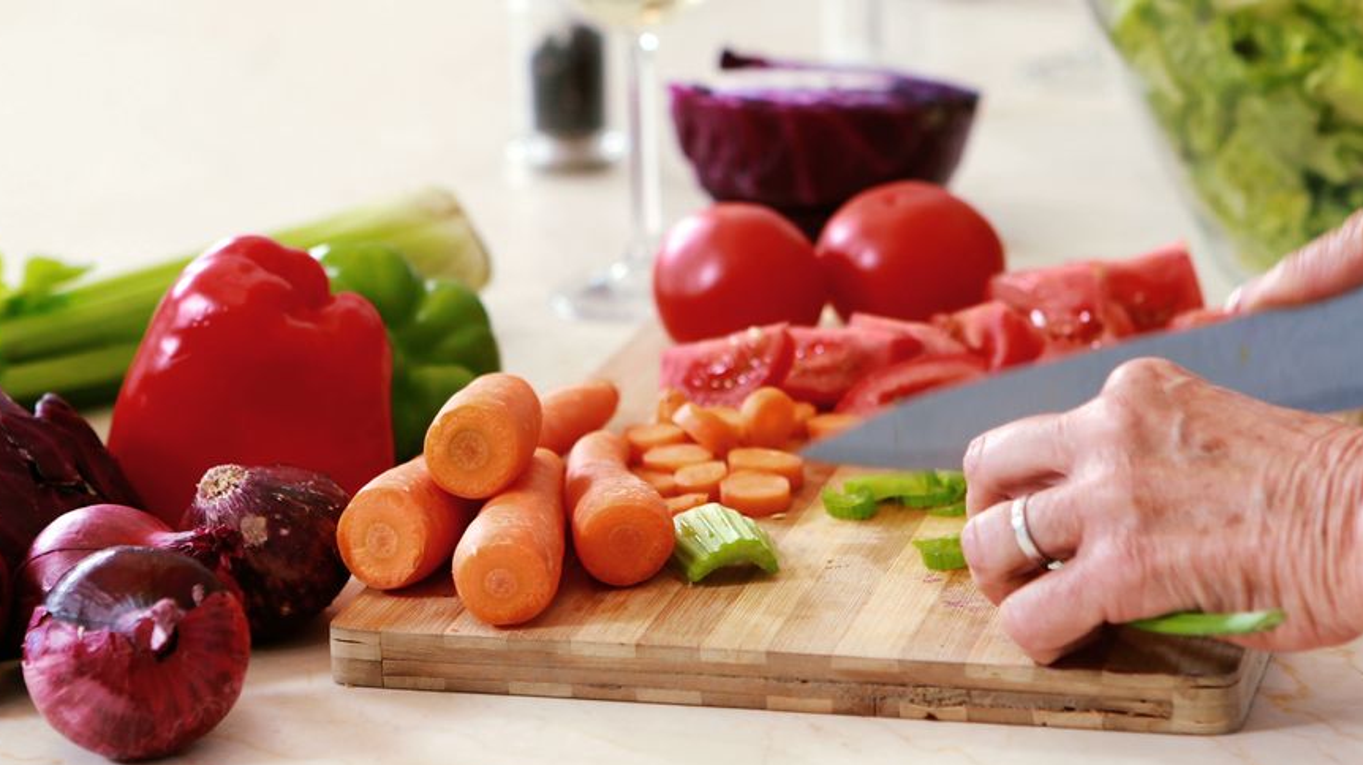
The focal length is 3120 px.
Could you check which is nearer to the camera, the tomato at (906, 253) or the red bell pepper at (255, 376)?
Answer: red bell pepper
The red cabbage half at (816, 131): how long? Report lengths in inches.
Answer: 5
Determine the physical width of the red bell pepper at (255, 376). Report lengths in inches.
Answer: 4
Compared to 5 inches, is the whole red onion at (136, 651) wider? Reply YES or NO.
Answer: NO
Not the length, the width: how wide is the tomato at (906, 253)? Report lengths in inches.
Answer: 3
